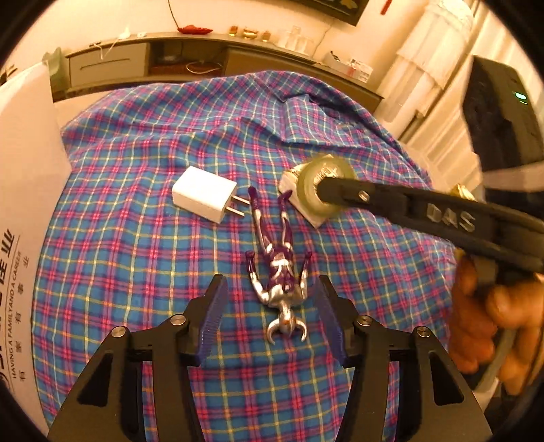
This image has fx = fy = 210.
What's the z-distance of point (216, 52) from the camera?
104 cm
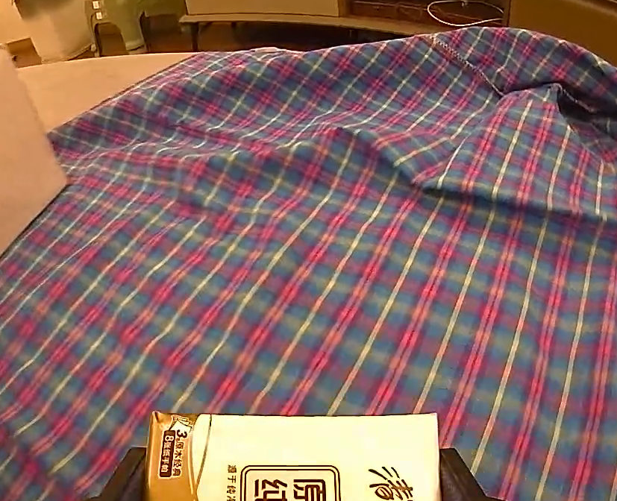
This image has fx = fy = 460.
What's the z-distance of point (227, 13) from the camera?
145 cm
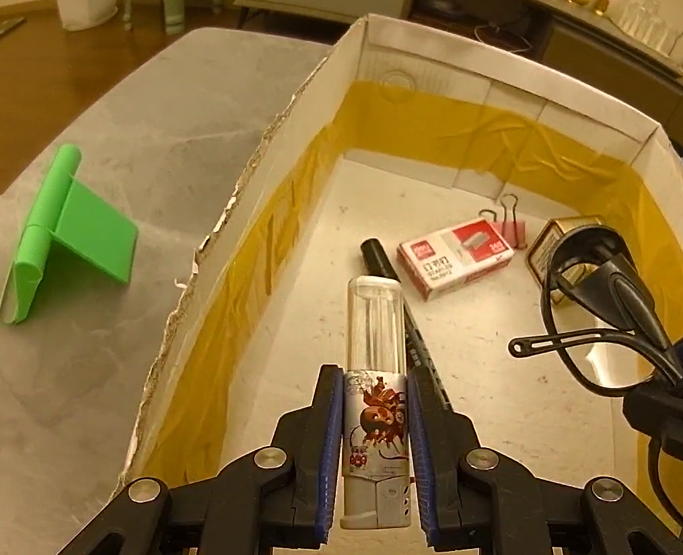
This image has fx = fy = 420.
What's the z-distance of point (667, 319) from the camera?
19 cm
